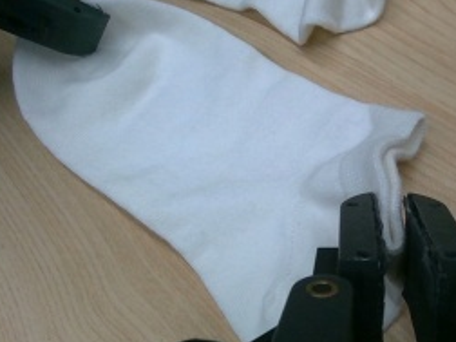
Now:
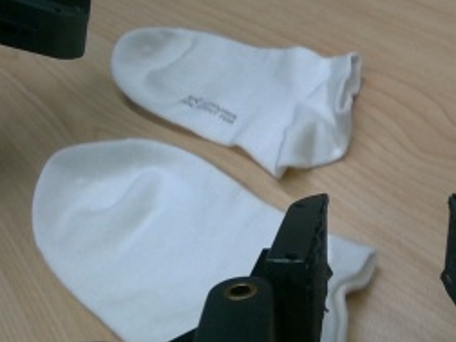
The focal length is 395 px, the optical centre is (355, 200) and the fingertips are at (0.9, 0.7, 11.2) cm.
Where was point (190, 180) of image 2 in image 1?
[197, 46]
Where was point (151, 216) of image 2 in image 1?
[153, 86]
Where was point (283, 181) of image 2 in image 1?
[307, 49]
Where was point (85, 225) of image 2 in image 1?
[78, 95]
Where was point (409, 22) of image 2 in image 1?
out of view
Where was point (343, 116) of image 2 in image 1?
out of view
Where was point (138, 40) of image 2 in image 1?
out of view
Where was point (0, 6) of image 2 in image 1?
out of view
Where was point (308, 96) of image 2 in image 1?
out of view
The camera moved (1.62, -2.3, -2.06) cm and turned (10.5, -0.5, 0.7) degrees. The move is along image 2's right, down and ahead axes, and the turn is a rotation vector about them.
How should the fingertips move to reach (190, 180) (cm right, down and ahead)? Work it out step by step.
In image 1: (197, 46)
Lens distortion: small
Without the rotation = (197, 46) rotated by (-10.5, 0.5, -0.7) degrees = (208, 127)
Shift in y = 127 − 180 = -53 px
Pixels from centre = 127 − 200 = -73 px
Depth = (focal length × move down − pixels from centre × move ahead) / shift = (395 × (-2.3) − (-73) × (-2.06)) / (-53) = (-908.5 − 150.38) / (-53) = -1058.88 / (-53) = 20.0 cm
Right of the camera = (x − centre x) × depth / focal length = (190 − 355) × 20.0 / 395 = -8.4 cm
Down from the camera = (y − centre y) × depth / focal length = (180 − 200) × 20.0 / 395 = -1.0 cm
From the fingertips = (right, down, depth) − fingertips = (-8.4, -1.0, 20.0) − (0.9, 0.7, 11.2) = (-9.3, -1.7, 8.8) cm
If I closed now, would that point be between the fingertips? no
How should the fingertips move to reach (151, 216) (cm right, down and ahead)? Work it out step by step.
In image 1: (153, 86)
Lens distortion: small
Without the rotation = (153, 86) rotated by (-10.5, 0.5, -0.7) degrees = (163, 164)
Shift in y = 164 − 216 = -52 px
Pixels from centre = 164 − 200 = -36 px
Depth = (focal length × move down − pixels from centre × move ahead) / shift = (395 × (-2.3) − (-36) × (-2.06)) / (-52) = (-908.5 − 74.16) / (-52) = -982.66 / (-52) = 18.9 cm
Right of the camera = (x − centre x) × depth / focal length = (151 − 355) × 18.9 / 395 = -9.8 cm
Down from the camera = (y − centre y) × depth / focal length = (216 − 200) × 18.9 / 395 = 0.8 cm
From the fingertips = (right, down, depth) − fingertips = (-9.8, 0.8, 18.9) − (0.9, 0.7, 11.2) = (-10.7, 0.1, 7.7) cm
If I closed now, would that point be between the fingertips? no
